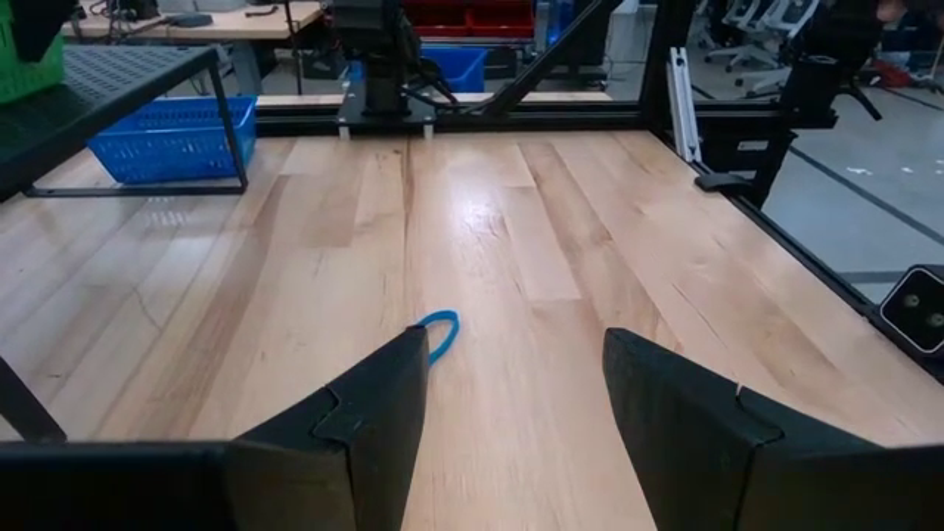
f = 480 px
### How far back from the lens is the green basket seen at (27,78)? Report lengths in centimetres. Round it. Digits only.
28

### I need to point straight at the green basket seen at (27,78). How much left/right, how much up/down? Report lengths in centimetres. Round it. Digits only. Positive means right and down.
[-28, -7]

